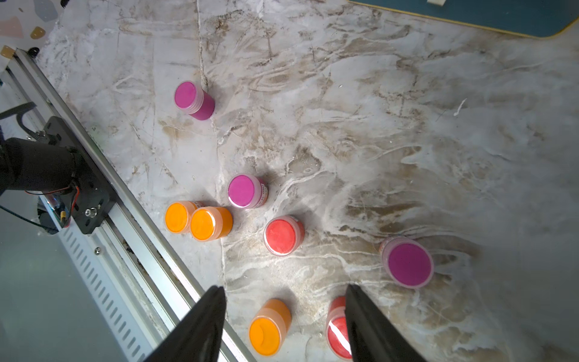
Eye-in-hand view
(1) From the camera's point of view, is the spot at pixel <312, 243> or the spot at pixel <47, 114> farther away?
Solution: spot at pixel <47, 114>
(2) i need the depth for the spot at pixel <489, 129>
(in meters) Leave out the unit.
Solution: 0.178
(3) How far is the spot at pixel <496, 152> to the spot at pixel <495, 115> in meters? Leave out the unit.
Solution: 0.031
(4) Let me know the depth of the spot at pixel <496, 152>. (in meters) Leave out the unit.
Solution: 0.175
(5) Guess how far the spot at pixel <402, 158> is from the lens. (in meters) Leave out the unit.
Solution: 0.195
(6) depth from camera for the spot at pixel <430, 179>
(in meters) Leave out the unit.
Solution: 0.186
